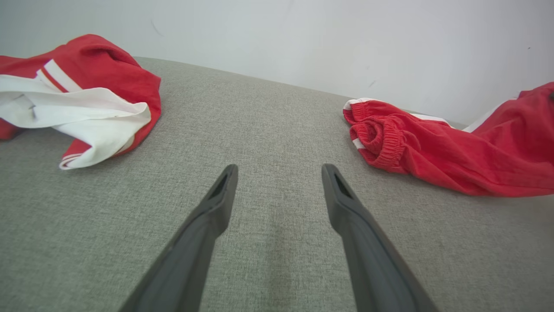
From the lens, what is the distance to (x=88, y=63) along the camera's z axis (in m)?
0.172

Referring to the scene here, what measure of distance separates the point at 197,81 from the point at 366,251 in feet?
1.047

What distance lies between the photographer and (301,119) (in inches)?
10.89

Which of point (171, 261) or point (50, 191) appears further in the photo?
point (50, 191)

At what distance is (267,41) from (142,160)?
45.8 centimetres

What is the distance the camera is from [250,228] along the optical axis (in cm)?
15.7

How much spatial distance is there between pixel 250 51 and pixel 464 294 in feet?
1.882

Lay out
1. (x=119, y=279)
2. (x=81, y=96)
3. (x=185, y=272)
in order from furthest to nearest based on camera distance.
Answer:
(x=81, y=96) > (x=119, y=279) > (x=185, y=272)

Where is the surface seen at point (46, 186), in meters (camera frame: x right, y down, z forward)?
(-0.168, 0.015, 0.146)

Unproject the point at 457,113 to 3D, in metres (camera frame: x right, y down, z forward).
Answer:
(0.549, -0.161, 0.618)

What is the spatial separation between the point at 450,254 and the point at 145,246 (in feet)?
0.793

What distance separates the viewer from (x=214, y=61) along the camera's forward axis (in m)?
0.533

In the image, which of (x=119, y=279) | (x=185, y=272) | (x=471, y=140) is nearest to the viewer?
(x=185, y=272)

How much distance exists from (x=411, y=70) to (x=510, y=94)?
326 millimetres

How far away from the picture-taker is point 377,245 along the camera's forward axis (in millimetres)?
66

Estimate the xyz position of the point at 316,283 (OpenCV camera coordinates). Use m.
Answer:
(0.027, 0.080, 0.142)

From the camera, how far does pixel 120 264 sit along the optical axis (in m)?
0.126

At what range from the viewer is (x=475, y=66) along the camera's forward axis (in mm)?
537

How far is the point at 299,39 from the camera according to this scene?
1.674 feet

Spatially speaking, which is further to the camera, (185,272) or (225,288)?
(225,288)

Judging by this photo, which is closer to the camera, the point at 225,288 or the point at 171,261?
the point at 171,261

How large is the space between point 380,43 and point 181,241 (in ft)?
2.058

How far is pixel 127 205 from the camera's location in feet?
0.492
